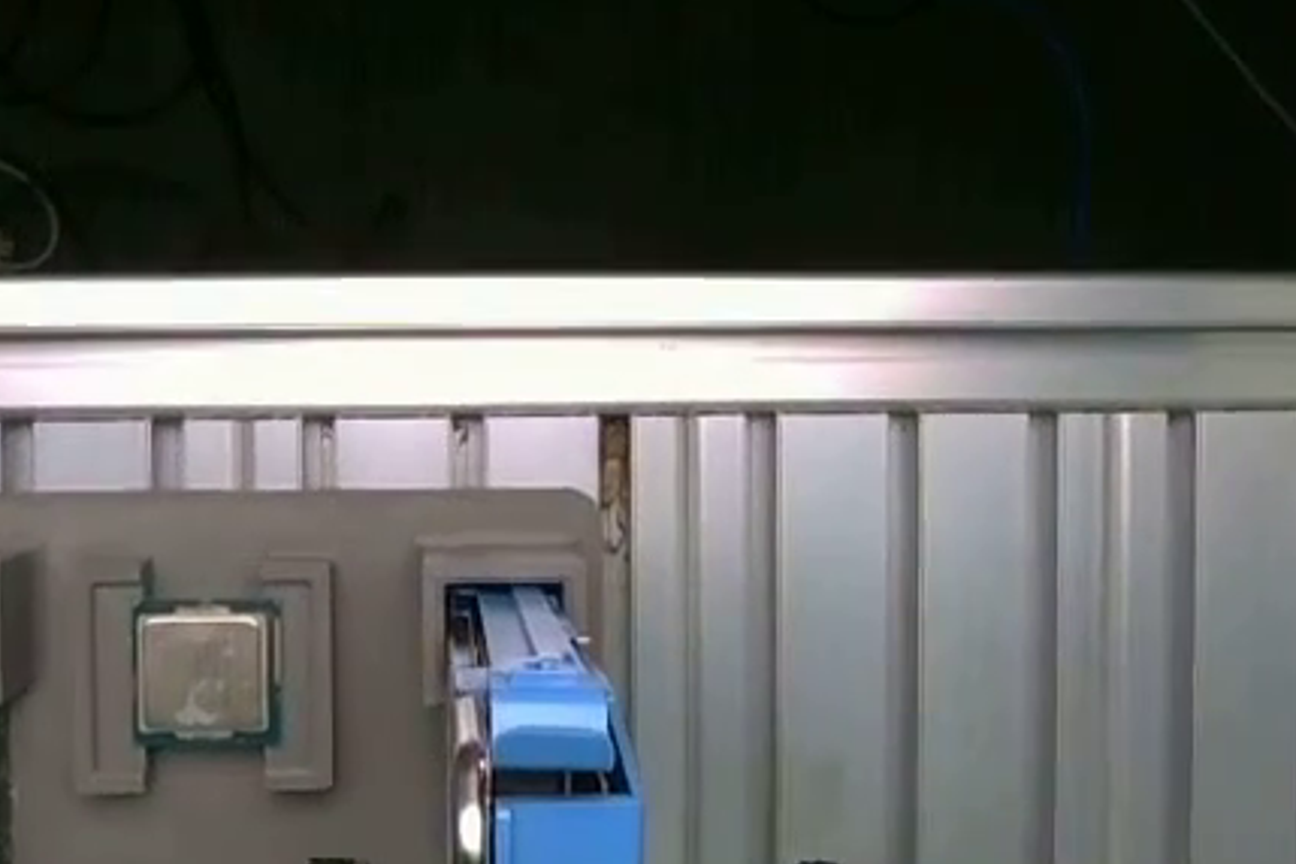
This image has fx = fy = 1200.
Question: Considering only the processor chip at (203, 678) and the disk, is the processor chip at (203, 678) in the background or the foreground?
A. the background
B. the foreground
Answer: A

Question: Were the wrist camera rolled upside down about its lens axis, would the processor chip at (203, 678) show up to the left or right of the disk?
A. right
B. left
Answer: A

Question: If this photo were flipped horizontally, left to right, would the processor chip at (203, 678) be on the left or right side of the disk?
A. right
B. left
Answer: A

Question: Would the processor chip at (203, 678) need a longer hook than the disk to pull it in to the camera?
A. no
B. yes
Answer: B

